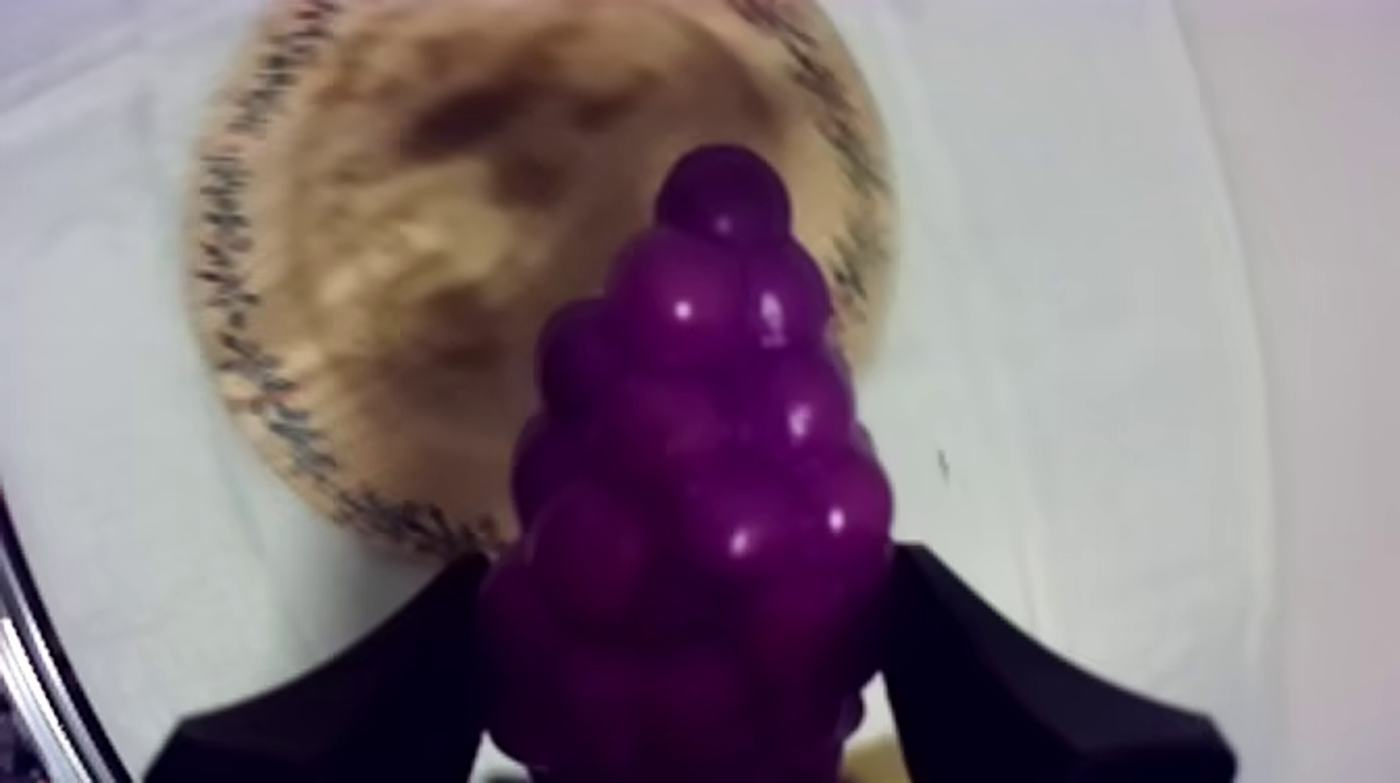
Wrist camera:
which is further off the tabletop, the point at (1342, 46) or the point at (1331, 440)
the point at (1342, 46)
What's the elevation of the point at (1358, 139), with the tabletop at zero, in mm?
around 61mm
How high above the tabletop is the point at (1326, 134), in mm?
around 48mm
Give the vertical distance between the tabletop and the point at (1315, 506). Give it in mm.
around 24mm
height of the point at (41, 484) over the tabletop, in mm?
around 0mm
